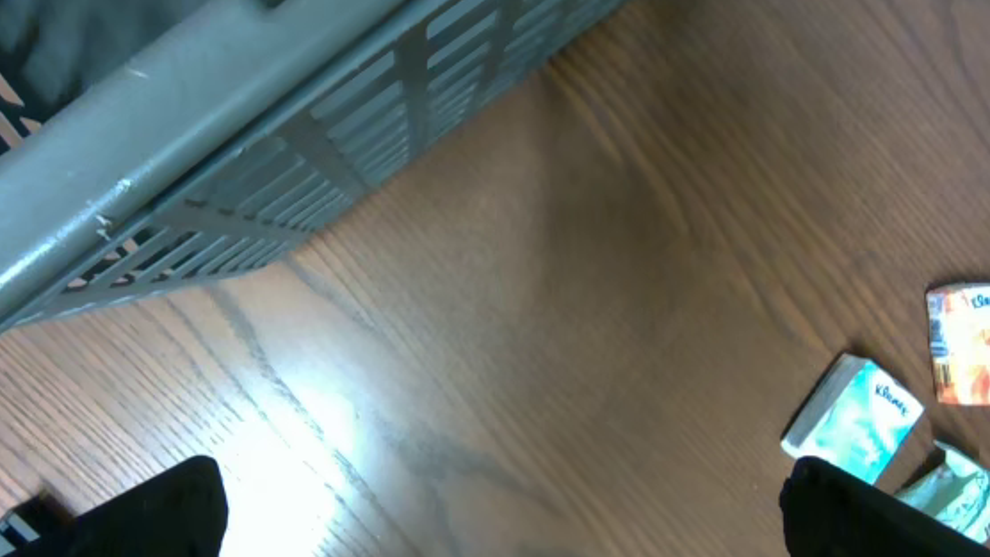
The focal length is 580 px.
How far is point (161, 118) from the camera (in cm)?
10.8
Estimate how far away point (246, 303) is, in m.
0.341
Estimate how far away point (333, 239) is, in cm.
34.6
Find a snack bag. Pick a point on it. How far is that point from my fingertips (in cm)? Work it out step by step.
Where the fingertips would meet: pixel (493, 492), depth: about 9.5 cm
Snack bag: pixel (980, 312), depth: about 35.4 cm
Forward = object depth - fingertip depth = 35.4 - 9.5 = 25.9 cm
Right of the fingertips: about 29.9 cm
Down from the fingertips: about -1.9 cm
Straight-line distance = sqrt(forward^2 + right^2 + down^2) = sqrt(25.9^2 + 29.9^2 + (-1.9)^2) = 39.6 cm
